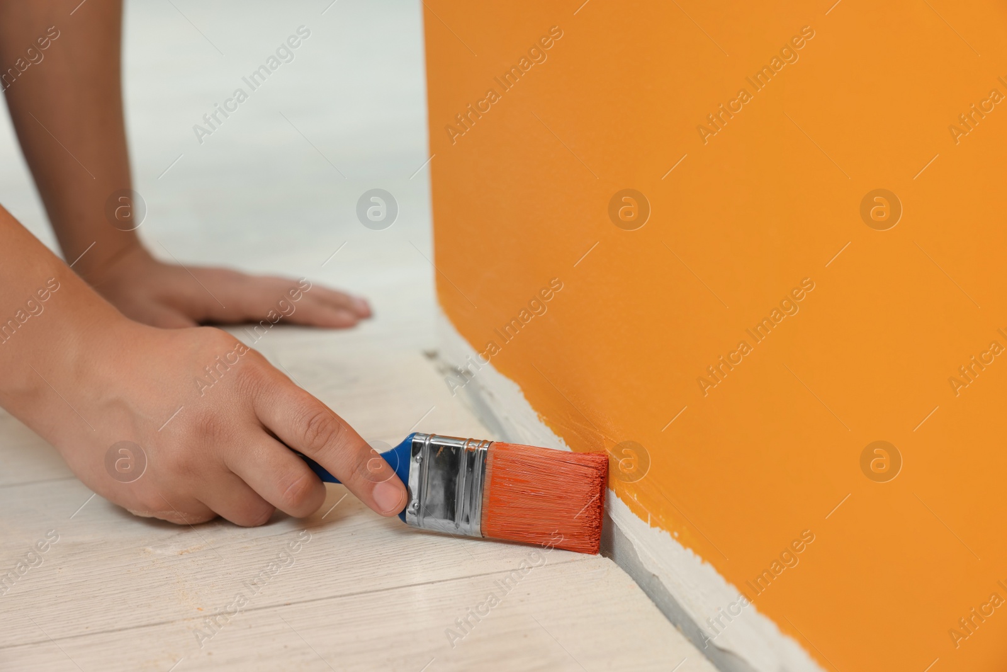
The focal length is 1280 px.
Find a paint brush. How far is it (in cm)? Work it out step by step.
Position in the image: (501, 490)
Edges: (298, 453), (603, 508)
Size in pixels = √((603 - 298)² + (508 - 453)²) = 310 px
Real size ≈ 14.7 cm
Distance from the camera = focal length × real size / size in pixels = 1280 × 14.7 / 310 = 60.7 cm
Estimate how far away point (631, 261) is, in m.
0.58
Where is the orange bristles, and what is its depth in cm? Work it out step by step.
Position in the image: (545, 497)
Edges: (486, 485), (603, 509)
Size in pixels = √((603 - 486)² + (509 - 485)²) = 119 px
Real size ≈ 5.7 cm
Distance from the camera = focal length × real size / size in pixels = 1280 × 5.7 / 119 = 61.3 cm
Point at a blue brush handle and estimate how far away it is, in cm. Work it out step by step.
Position in the image: (389, 456)
Edges: (312, 470), (408, 461)
Size in pixels = √((408 - 312)² + (470 - 461)²) = 96 px
Real size ≈ 4.6 cm
Distance from the camera = focal length × real size / size in pixels = 1280 × 4.6 / 96 = 61.3 cm
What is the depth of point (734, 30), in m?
0.49
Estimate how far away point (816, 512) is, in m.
0.49
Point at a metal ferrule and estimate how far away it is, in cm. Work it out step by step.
Position in the image: (446, 484)
Edges: (447, 436), (447, 532)
Size in pixels = 532 - 436 = 96 px
Real size ≈ 4.6 cm
Distance from the camera = focal length × real size / size in pixels = 1280 × 4.6 / 96 = 61.3 cm
